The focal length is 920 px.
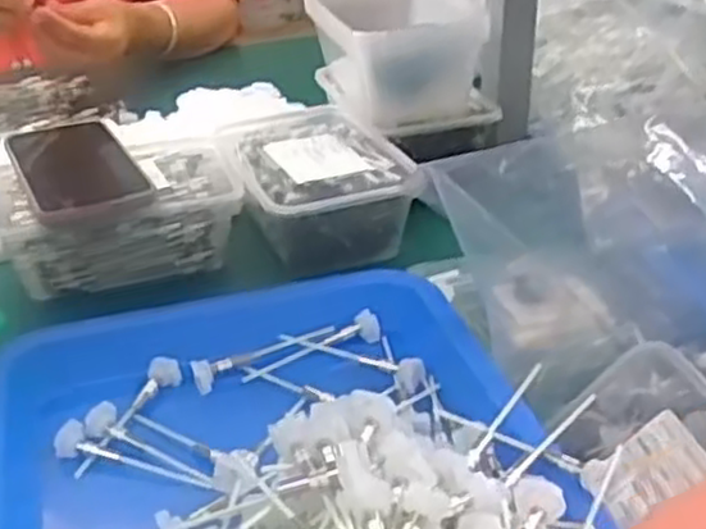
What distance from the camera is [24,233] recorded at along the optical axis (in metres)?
0.60

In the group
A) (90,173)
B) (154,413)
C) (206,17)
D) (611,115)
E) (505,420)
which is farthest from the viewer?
(206,17)

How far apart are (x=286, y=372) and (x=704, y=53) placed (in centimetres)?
43.5

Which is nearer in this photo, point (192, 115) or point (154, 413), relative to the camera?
point (154, 413)

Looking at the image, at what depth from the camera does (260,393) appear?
50.9 centimetres

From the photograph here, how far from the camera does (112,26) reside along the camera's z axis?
884 millimetres

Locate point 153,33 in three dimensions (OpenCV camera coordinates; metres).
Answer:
(-0.207, -0.239, 0.952)

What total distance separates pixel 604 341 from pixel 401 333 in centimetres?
11.8

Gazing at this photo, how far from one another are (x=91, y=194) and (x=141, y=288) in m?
0.30

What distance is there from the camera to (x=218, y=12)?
3.578 ft

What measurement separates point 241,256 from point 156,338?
168 millimetres

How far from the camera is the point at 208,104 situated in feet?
2.62

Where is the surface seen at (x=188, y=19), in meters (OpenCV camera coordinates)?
(-0.188, -0.281, 1.055)

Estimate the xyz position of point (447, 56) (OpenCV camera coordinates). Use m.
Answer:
(0.072, -0.157, 0.695)

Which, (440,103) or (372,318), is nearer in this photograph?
(372,318)

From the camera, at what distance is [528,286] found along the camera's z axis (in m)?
0.60

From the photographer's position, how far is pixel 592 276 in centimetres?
58.9

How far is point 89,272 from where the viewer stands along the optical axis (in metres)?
0.62

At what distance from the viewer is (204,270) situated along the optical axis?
2.159 feet

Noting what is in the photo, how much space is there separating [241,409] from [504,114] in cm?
37.1

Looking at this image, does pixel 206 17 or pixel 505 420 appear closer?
pixel 505 420

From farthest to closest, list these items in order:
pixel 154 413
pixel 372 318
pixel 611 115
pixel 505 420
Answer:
pixel 611 115 → pixel 372 318 → pixel 154 413 → pixel 505 420

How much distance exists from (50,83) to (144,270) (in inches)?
15.07
